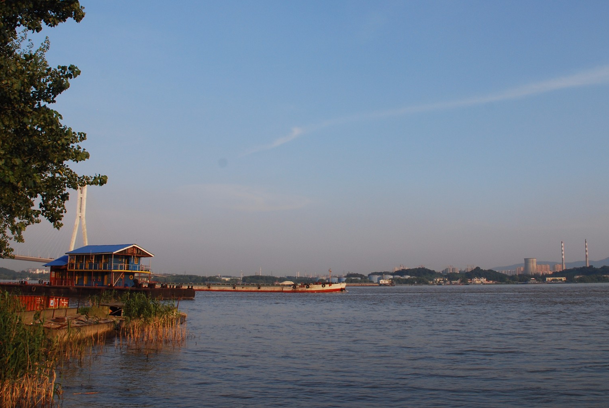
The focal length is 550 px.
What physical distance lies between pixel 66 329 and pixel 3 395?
1197cm

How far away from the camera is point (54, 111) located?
15732 mm

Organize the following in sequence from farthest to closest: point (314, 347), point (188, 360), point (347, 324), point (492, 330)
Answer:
1. point (347, 324)
2. point (492, 330)
3. point (314, 347)
4. point (188, 360)

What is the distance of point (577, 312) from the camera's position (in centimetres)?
5326

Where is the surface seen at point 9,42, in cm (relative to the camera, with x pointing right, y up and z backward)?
(-913, 503, -1736)

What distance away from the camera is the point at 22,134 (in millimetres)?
15935

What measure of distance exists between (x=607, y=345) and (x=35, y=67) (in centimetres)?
2854

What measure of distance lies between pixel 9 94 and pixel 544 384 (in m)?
18.7

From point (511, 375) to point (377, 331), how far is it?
732 inches

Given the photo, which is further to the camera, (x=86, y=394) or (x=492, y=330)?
(x=492, y=330)

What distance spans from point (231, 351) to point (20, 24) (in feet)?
58.4

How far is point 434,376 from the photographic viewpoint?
20.7 m

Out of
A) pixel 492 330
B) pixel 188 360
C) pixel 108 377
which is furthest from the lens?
pixel 492 330

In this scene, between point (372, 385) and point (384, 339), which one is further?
point (384, 339)

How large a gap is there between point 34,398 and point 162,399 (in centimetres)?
360

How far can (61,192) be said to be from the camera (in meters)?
17.4

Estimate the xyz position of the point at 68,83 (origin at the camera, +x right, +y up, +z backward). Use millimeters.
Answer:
(-7216, 3688, -17089)

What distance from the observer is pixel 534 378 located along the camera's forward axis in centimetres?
1977

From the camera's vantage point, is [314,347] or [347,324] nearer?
[314,347]

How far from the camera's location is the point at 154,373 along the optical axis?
69.6ft

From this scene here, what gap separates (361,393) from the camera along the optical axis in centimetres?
1784

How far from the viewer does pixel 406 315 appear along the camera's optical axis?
54.1 m

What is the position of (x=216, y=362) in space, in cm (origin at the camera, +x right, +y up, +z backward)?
(-375, -682, -2416)
